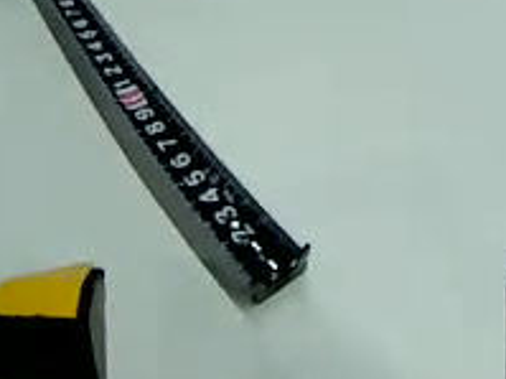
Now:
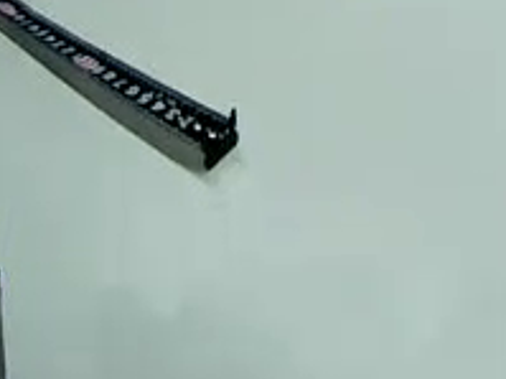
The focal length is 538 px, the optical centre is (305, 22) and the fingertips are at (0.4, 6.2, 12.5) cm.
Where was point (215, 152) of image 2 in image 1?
[275, 278]
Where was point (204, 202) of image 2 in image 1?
[247, 340]
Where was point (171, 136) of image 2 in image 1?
[222, 242]
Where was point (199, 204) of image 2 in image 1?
[239, 343]
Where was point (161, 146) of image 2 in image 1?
[207, 246]
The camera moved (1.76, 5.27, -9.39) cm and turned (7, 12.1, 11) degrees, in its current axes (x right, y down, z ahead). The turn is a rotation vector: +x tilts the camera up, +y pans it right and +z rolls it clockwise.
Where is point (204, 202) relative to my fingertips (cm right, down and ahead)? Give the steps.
Same point in image 1: (247, 340)
Lens distortion: too large to triangulate
Depth by eye ≈ 23.5 cm
Right of the camera ≈ -4.7 cm
Down from the camera ≈ 8.3 cm
From the fingertips = (right, down, depth) - fingertips = (-4.7, 8.3, 23.5) - (0.4, 6.2, 12.5) = (-5.1, 2.1, 11.0) cm
Would the fingertips close on that exact spot? no
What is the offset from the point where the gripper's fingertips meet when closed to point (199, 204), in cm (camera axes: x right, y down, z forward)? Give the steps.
Same point in image 1: (239, 343)
Lens distortion: too large to triangulate
Depth by eye ≈ 23.3 cm
Right of the camera ≈ -4.9 cm
Down from the camera ≈ 8.4 cm
From the fingertips = (right, down, depth) - fingertips = (-4.9, 8.4, 23.3) - (0.4, 6.2, 12.5) = (-5.3, 2.2, 10.8) cm
Would the fingertips close on that exact spot? no
